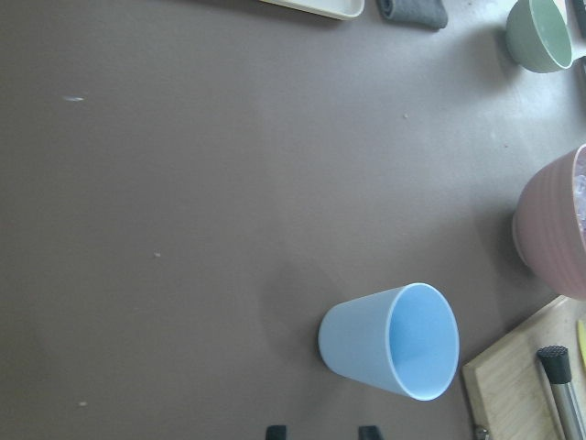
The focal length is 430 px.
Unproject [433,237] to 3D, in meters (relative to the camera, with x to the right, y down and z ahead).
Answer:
(0.150, 0.016, 0.455)

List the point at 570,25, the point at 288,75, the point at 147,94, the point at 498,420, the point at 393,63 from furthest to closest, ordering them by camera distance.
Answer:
the point at 570,25 → the point at 393,63 → the point at 498,420 → the point at 288,75 → the point at 147,94

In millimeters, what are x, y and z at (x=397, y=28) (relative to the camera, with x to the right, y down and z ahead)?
(122, -226, 497)

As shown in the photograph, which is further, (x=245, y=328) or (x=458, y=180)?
(x=458, y=180)

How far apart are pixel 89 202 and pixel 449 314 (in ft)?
0.84

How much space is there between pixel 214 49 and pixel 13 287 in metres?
0.22

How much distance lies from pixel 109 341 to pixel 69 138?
0.12 m

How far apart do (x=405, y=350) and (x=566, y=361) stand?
269 mm

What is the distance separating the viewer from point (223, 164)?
320 millimetres

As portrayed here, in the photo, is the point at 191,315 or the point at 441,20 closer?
the point at 191,315

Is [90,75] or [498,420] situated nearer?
[90,75]

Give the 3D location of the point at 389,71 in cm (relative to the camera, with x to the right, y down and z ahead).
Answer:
(10.6, -16.7, 47.0)

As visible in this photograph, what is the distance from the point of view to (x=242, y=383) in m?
0.29

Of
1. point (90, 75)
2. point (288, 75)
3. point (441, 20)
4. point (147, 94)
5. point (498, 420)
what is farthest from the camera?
point (441, 20)

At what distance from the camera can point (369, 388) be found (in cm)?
35.9

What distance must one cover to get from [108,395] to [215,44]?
0.26 metres

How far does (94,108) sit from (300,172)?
0.16 metres

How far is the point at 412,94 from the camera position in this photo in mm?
487

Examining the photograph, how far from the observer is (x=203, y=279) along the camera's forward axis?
0.959ft

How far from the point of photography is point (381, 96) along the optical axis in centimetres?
45.1

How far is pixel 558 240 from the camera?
1.535ft

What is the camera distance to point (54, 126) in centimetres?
25.6

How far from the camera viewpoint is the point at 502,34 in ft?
2.19
